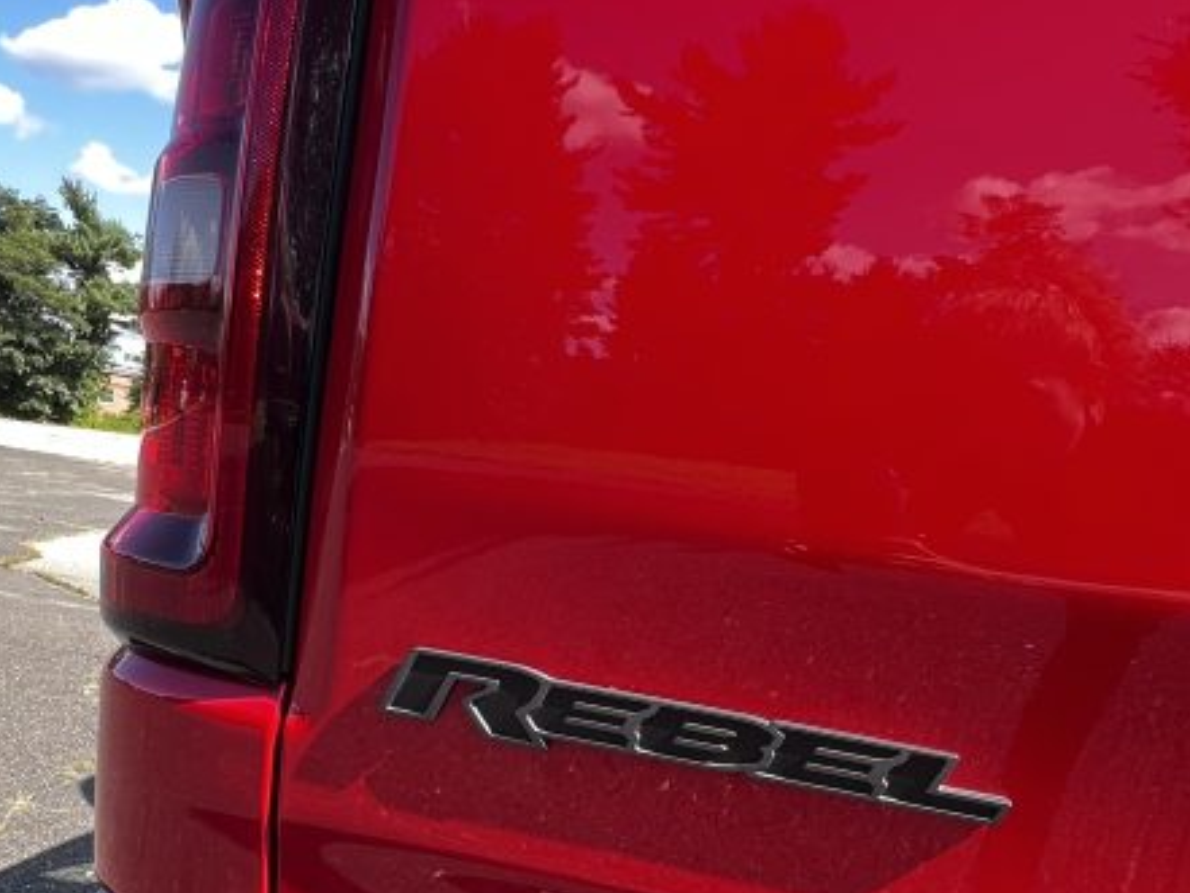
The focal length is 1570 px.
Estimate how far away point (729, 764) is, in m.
0.696
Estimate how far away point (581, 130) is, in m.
0.683
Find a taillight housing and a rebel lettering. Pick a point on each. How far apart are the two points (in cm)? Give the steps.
Taillight housing: pixel (244, 244), depth ≈ 75.6 cm
Rebel lettering: pixel (684, 735), depth ≈ 69.9 cm
Offset across the image ≈ 31.1 cm
Depth offset = 75.6 - 69.9 = 5.7 cm
Distance = √(offset across the image² + depth offset²) = √(31.1² + 5.7²) = 31.6 cm
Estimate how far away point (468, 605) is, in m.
0.722
